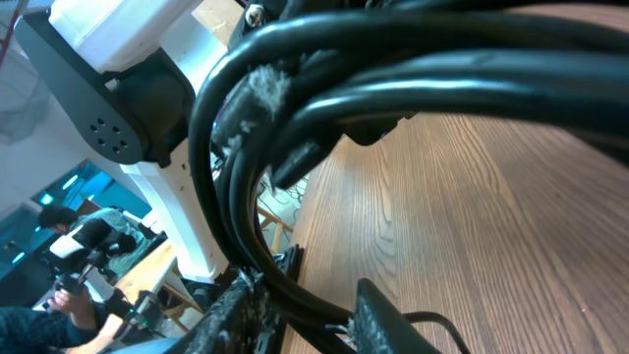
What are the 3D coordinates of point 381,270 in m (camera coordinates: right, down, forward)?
(0.092, 0.124, 0.415)

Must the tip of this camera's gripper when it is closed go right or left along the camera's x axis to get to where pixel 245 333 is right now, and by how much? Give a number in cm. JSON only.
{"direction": "left", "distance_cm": 1.7}

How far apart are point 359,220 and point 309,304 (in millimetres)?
434

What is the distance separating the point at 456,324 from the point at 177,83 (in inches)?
13.67

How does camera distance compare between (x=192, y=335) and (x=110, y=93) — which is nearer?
(x=192, y=335)

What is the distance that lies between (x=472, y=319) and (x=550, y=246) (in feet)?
0.31

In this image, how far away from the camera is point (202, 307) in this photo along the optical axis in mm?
430

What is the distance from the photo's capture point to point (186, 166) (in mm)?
330

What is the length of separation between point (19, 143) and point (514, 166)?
17.101 feet

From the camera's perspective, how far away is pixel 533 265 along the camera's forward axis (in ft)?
0.92

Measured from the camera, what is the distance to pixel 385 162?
0.62 metres

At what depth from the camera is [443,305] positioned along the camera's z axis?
0.32m

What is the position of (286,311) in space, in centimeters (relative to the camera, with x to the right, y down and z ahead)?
(-0.9, 5.0, 11.7)

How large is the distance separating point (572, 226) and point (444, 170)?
7.86 inches

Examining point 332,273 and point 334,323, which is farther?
point 332,273

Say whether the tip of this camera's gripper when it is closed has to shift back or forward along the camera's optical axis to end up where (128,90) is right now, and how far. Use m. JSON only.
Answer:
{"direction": "forward", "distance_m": 0.172}

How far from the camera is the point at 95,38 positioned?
0.23 meters

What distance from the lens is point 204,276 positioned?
0.41m

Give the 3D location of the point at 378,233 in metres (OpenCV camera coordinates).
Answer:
(0.101, 0.086, 0.476)

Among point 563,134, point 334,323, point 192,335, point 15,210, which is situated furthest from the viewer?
point 15,210

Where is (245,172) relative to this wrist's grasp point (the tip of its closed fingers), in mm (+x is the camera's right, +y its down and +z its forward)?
(-20, -36, 1)

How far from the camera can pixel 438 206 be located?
0.42 metres

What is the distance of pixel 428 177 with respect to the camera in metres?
0.49

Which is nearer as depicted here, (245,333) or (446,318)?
(245,333)

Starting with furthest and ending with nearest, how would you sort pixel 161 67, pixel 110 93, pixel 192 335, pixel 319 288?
pixel 319 288, pixel 161 67, pixel 110 93, pixel 192 335

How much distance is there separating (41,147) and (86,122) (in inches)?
195.61

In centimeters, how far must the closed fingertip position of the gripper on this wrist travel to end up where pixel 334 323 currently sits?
3.4
